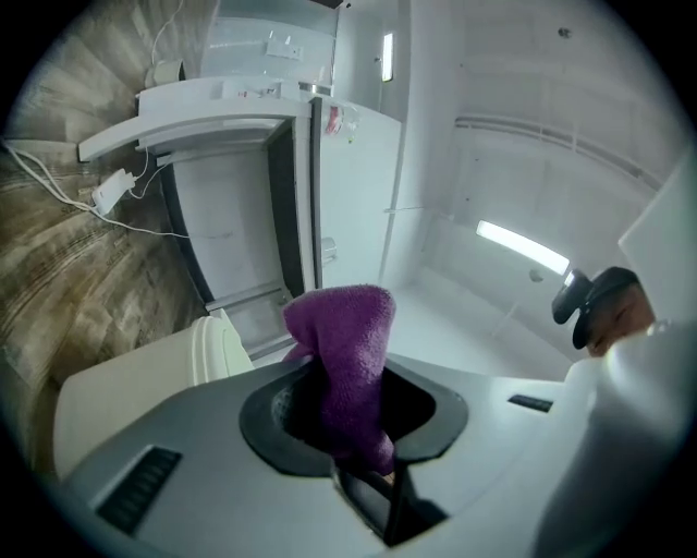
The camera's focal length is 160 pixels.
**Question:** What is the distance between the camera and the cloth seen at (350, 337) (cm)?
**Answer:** approximately 8.2 centimetres

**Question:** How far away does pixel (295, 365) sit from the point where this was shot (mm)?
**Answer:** approximately 81 millimetres

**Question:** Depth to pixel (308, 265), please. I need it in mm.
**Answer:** approximately 678 millimetres

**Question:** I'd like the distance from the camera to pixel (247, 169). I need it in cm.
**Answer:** approximately 90.2 centimetres

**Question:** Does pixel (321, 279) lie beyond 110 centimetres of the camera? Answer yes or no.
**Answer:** no

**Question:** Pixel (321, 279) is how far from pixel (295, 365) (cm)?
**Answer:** approximately 64.9 centimetres

